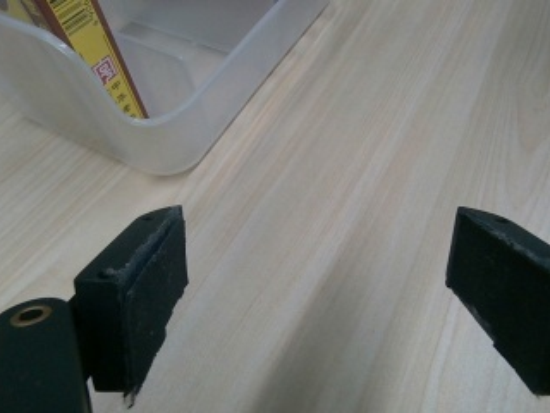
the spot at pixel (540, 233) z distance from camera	18.3 centimeters
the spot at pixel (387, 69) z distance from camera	25.1 centimeters
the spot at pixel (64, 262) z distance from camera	18.3 centimeters
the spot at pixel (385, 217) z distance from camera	19.1 centimeters
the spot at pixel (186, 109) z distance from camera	16.4 centimeters
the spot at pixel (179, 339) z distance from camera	16.2 centimeters
